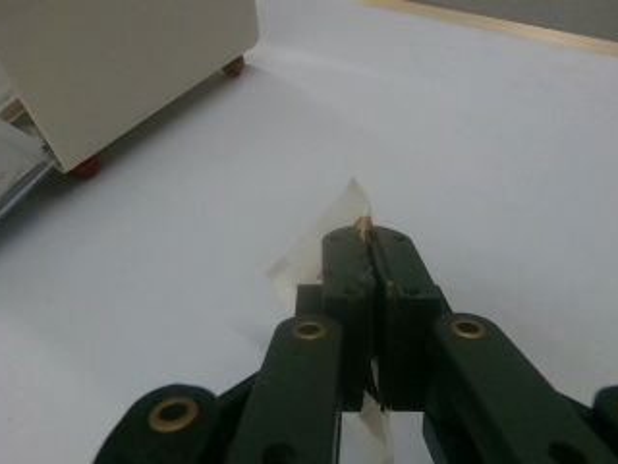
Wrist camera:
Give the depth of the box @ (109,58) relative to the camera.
20.2 cm
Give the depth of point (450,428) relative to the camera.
6.8 cm
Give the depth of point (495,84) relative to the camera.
27.2 cm
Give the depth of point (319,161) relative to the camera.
23.0 cm
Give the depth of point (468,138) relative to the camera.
23.7 cm
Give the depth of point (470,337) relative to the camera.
6.7 cm
